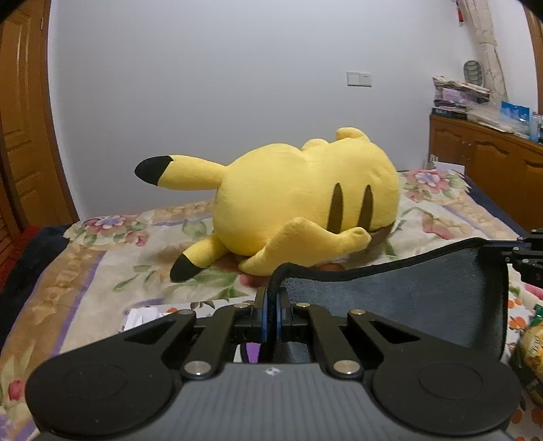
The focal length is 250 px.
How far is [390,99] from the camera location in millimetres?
1371

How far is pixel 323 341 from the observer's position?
73mm

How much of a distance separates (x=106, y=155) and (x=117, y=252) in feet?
3.67

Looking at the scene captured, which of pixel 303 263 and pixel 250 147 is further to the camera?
pixel 250 147

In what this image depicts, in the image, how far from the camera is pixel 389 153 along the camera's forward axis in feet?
5.14

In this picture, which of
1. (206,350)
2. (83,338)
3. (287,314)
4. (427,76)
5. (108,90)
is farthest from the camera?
(427,76)

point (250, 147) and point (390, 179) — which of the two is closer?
point (390, 179)

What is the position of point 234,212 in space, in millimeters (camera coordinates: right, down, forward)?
(-66, -37, 425)

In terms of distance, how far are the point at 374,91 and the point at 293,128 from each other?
0.61 metres

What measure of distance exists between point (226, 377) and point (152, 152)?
1557mm

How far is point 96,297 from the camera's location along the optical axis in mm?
408

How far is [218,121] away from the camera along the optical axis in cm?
132.7

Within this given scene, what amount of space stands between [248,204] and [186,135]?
1.15 metres

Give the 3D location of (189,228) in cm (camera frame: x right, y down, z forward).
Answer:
(-22.8, -1.6, 65.7)

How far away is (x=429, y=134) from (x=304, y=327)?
1.99 m

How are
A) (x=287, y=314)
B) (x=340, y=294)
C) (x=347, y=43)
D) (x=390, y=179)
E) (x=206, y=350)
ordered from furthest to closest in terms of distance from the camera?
1. (x=347, y=43)
2. (x=390, y=179)
3. (x=340, y=294)
4. (x=287, y=314)
5. (x=206, y=350)

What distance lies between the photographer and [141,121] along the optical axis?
1.23m

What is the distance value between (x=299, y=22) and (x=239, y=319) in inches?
63.81

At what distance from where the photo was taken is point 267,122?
1374 mm

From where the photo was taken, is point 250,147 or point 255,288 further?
point 250,147

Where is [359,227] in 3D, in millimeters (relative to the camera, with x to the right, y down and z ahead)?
(150, -12, 424)

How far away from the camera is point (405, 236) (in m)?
0.55

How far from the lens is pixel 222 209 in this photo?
439mm
